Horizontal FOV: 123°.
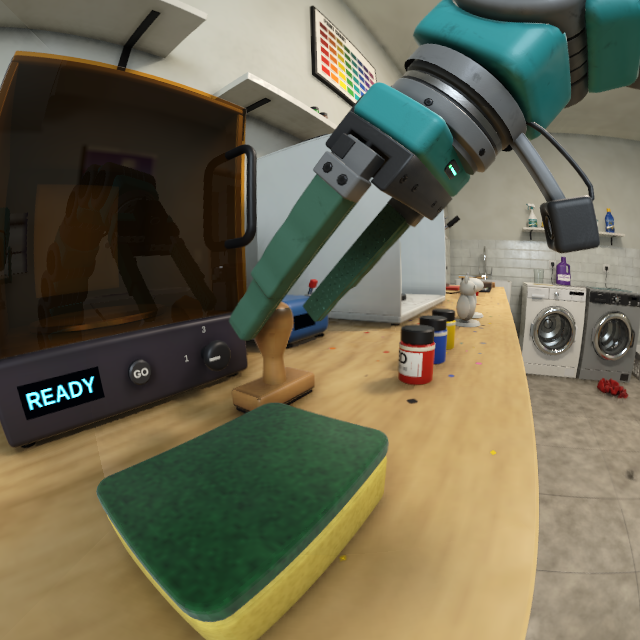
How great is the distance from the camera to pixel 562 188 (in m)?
2.24

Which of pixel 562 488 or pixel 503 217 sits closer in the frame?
pixel 562 488

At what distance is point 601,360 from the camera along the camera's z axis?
1855 mm

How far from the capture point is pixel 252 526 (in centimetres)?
6.3

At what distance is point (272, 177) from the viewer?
1.901 feet

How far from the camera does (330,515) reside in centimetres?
7.2

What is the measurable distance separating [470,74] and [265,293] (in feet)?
0.45

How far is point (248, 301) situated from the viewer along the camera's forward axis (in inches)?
6.17

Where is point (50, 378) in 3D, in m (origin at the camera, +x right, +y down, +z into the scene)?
(-0.165, 0.036, 0.128)

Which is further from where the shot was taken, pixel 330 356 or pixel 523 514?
pixel 330 356

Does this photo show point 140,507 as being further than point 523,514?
No

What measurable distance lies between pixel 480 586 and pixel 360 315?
18.45 inches

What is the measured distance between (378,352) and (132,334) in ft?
0.84

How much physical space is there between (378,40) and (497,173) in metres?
2.04

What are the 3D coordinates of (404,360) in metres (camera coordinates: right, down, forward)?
(0.070, 0.033, 0.238)

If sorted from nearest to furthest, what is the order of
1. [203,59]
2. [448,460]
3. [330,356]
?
[448,460] < [330,356] < [203,59]

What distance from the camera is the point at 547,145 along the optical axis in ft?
7.26

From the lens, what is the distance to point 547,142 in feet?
7.22

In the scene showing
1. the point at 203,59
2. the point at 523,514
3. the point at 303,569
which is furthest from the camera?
the point at 203,59

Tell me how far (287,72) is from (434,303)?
2.899ft

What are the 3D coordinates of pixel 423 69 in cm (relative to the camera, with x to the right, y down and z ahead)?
(4.6, -11.1, 9.4)

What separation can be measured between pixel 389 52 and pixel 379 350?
2283 mm

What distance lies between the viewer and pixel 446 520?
3.63 inches
